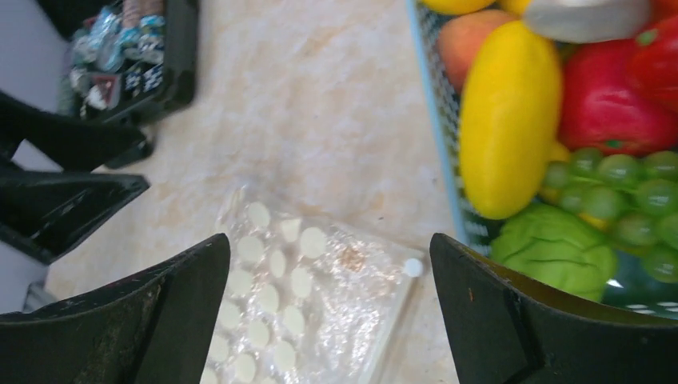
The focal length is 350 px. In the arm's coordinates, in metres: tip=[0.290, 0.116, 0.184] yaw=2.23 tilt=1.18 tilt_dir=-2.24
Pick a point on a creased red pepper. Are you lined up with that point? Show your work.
Creased red pepper: pixel (653, 66)
Where the gripper would land if lowered straight down: (437, 260)
Error right in the picture ≈ 0.132 m
Error up in the picture ≈ 0.075 m
Picture right, in the arm's axes = (cos(yaw), sin(yaw)) = (cos(2.23), sin(2.23)) = (-0.612, 0.790)
Picture up, in the arm's axes = (-sin(yaw), cos(yaw)) = (-0.790, -0.612)
Move = error right × picture right + error up × picture up = 0.132 × (-0.612, 0.790) + 0.075 × (-0.790, -0.612) = (-0.140, 0.058) m
New position = tip + move = (0.290, 0.116) + (-0.140, 0.058) = (0.150, 0.174) m
Length of the move = √((-0.140)² + 0.058²) = 0.152 m
Lined up (within 0.02 m)? 0.152 ≥ 0.02, so no
